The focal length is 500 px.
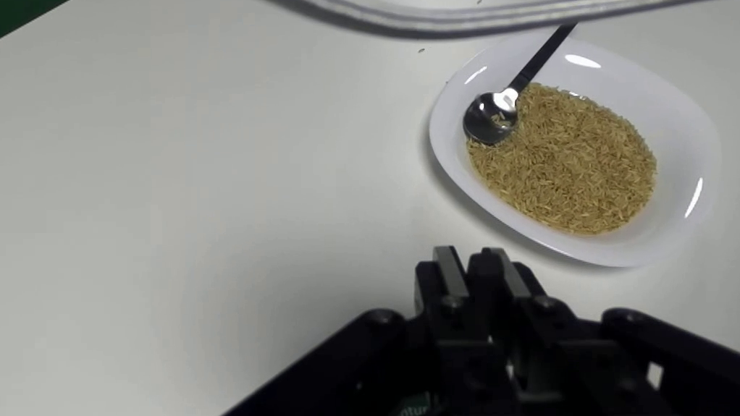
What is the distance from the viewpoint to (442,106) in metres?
0.396

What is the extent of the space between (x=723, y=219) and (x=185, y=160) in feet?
1.395

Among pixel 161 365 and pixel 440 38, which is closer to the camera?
pixel 161 365

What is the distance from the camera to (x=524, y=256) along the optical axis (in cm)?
36.0

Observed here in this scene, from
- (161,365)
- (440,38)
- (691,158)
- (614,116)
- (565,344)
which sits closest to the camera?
(565,344)

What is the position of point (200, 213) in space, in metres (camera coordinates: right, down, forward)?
(-0.124, 0.004, 0.364)

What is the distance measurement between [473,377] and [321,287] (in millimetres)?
253

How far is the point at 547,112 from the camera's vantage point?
43.4 cm

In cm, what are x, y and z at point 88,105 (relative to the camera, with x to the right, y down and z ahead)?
(-23.1, -8.4, 41.3)

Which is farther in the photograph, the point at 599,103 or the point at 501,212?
the point at 599,103

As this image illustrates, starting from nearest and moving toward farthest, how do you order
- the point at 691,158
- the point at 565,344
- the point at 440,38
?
the point at 565,344
the point at 691,158
the point at 440,38

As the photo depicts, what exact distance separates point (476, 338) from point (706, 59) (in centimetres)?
52.2

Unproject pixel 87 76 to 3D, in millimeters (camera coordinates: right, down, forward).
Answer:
(-241, -112, 430)

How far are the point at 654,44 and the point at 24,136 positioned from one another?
22.56 inches

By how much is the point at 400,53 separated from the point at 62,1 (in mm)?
337

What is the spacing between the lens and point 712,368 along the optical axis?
0.101 meters

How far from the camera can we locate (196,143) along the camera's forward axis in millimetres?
399

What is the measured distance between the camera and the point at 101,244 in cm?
34.6

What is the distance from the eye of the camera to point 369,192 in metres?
0.384

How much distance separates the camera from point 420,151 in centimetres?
40.9

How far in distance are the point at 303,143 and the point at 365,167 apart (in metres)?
0.055

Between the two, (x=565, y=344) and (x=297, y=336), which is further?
(x=297, y=336)

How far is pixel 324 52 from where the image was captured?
0.465m
